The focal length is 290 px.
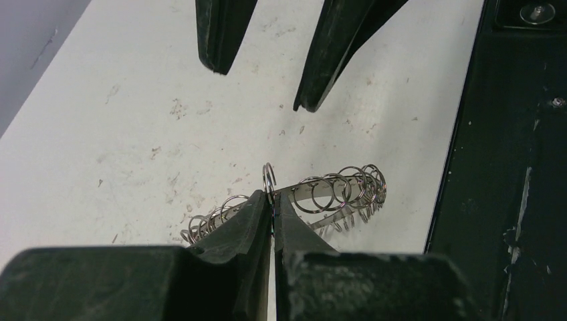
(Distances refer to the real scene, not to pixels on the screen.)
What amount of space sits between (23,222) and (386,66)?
1.837ft

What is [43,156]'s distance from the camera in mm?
471

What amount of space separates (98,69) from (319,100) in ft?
1.810

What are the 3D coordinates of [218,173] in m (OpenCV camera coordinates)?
(-0.079, 0.012, 0.358)

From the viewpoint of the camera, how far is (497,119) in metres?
0.284

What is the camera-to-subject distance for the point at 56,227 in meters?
0.409

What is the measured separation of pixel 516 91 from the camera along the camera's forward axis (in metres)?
0.287

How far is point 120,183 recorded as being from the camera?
40.1cm

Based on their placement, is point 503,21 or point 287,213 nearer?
point 287,213

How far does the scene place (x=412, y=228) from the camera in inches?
10.80

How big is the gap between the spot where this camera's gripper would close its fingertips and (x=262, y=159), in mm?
200

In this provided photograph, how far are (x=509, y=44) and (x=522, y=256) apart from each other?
0.719 ft

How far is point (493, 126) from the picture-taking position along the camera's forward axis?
0.283m

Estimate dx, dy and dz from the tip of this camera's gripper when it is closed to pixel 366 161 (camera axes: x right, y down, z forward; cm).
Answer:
(9.5, -2.0, 16.0)

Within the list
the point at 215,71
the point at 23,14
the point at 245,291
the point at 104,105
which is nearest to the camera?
the point at 245,291

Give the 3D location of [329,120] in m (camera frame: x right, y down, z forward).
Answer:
(0.056, -0.052, 0.339)

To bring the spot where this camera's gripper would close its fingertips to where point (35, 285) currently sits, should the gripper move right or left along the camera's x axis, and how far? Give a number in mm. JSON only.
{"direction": "left", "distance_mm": 22}

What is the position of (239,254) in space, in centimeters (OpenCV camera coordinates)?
(-1.0, 2.2, 7.1)

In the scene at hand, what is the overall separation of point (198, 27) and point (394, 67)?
299 mm

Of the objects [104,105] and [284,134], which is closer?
[284,134]

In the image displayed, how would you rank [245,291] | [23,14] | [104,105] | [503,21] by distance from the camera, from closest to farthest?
1. [245,291]
2. [503,21]
3. [104,105]
4. [23,14]

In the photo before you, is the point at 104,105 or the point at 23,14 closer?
the point at 104,105

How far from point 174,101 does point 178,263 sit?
0.426 metres

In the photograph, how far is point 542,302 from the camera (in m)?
0.227

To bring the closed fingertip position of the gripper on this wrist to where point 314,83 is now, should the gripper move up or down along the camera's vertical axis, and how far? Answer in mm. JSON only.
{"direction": "up", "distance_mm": 42}

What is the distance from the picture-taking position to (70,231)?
1.305 feet

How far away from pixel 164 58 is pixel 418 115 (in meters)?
0.389
